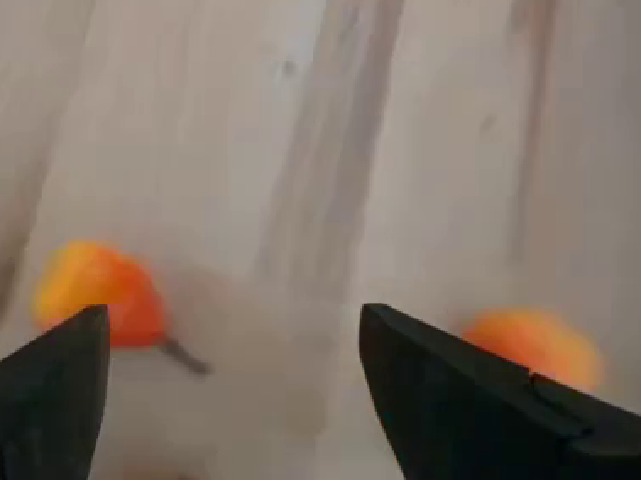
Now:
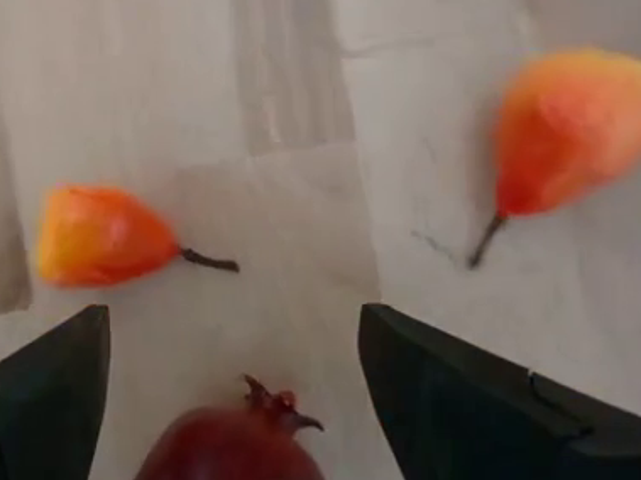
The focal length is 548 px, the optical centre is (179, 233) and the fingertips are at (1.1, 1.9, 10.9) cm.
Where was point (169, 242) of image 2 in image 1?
[159, 327]
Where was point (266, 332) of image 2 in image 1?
[208, 441]
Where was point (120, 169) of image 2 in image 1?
[139, 246]
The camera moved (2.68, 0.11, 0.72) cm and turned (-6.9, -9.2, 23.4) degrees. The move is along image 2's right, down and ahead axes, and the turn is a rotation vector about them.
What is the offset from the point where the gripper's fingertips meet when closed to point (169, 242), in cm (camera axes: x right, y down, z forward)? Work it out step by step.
Match in image 1: (159, 327)
Lens distortion: small
Without the rotation = (159, 327) rotated by (6.9, 9.2, -23.4) degrees = (270, 245)
Parallax in x = 270 - 169 = 101 px
Pixels from centre = 270 - 179 = 91 px
Depth = (focal length * move right - pixels from centre * move ahead) / parallax = (548 * 2.68 - 91 * 0.72) / 101 = (1468.64 - 65.52) / 101 = 1403.12 / 101 = 13.9 cm
Right of the camera = (x - centre x) * depth / focal length = (169 - 179) * 13.9 / 548 = -0.3 cm
Down from the camera = (y - centre y) * depth / focal length = (242 - 233) * 13.9 / 548 = 0.2 cm
From the fingertips = (right, down, depth) - fingertips = (-0.3, 0.2, 13.9) - (1.1, 1.9, 10.9) = (-1.4, -1.7, 3.0) cm
Between the fingers? no
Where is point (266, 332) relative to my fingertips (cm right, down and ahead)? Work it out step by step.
Match in image 1: (208, 441)
Lens distortion: small
Without the rotation = (208, 441) rotated by (6.9, 9.2, -23.4) degrees = (361, 330)
Parallax in x = 361 - 266 = 95 px
Pixels from centre = 361 - 179 = 182 px
Depth = (focal length * move right - pixels from centre * move ahead) / parallax = (548 * 2.68 - 182 * 0.72) / 95 = (1468.64 - 131.04) / 95 = 1337.6 / 95 = 14.1 cm
Right of the camera = (x - centre x) * depth / focal length = (266 - 179) * 14.1 / 548 = 2.2 cm
Down from the camera = (y - centre y) * depth / focal length = (332 - 233) * 14.1 / 548 = 2.5 cm
From the fingertips = (right, down, depth) - fingertips = (2.2, 2.5, 14.1) - (1.1, 1.9, 10.9) = (1.1, 0.6, 3.2) cm
Between the fingers? no
